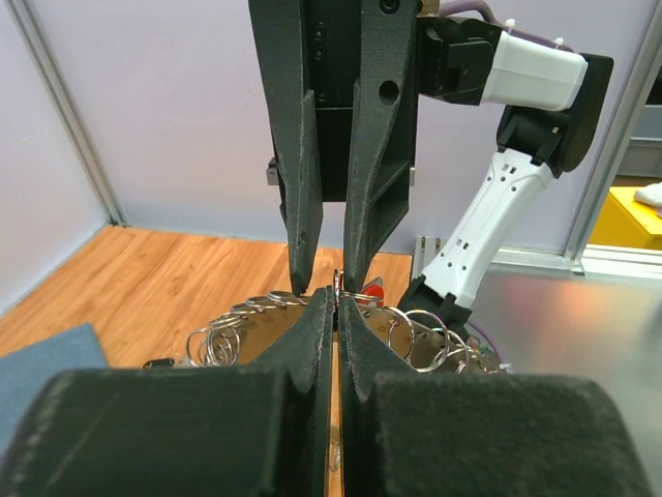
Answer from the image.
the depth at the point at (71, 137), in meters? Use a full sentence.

From the lens, the point at (71, 137) is about 0.848 m away.

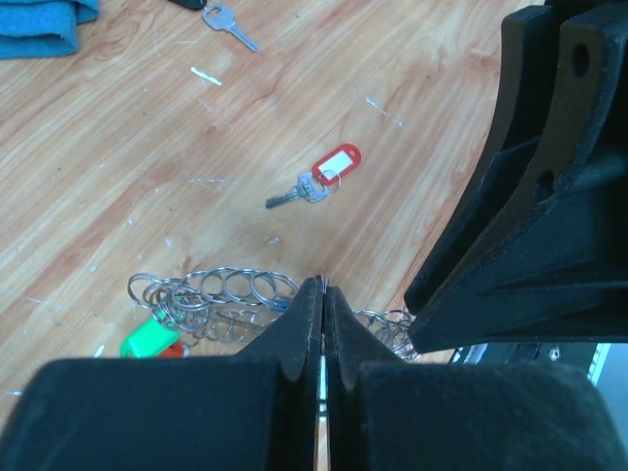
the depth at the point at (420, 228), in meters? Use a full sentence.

From the lens, the point at (420, 228) is about 0.340 m away.

